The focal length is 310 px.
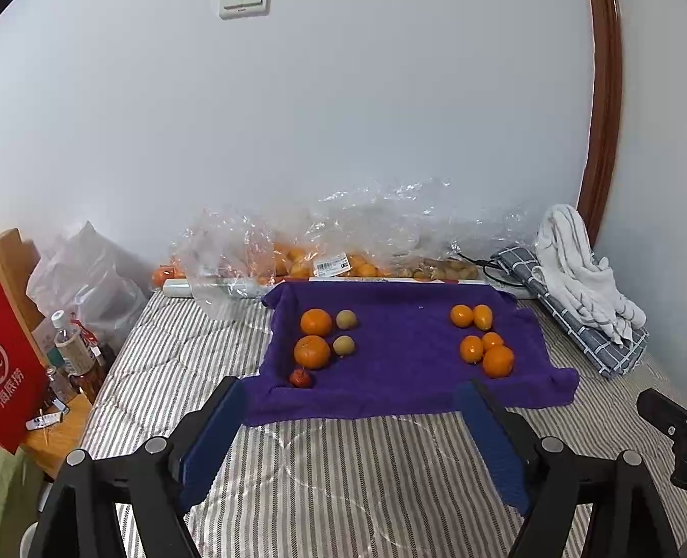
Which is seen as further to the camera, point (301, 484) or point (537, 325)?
point (537, 325)

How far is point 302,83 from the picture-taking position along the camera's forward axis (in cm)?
46.1

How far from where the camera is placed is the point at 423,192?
0.511m

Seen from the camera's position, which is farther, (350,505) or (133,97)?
(133,97)

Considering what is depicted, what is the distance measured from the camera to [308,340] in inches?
13.96

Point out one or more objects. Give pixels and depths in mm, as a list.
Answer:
- striped bed (339, 493): 228 mm
- purple towel (405, 351): 388 mm

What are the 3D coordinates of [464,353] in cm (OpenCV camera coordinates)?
(15.1, 9.3, 36.4)

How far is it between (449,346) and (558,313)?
21.2 cm

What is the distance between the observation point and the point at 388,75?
466mm

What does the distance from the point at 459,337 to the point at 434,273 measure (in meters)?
0.154

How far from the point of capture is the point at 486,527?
187 mm

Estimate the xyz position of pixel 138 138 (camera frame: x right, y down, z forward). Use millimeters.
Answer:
(-392, -273, 460)

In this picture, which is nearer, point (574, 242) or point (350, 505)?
point (350, 505)

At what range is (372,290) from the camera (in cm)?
46.4

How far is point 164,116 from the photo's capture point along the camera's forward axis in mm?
451

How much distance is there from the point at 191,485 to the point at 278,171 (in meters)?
0.540

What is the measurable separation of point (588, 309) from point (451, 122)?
1.349 ft

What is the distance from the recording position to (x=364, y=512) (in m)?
0.211
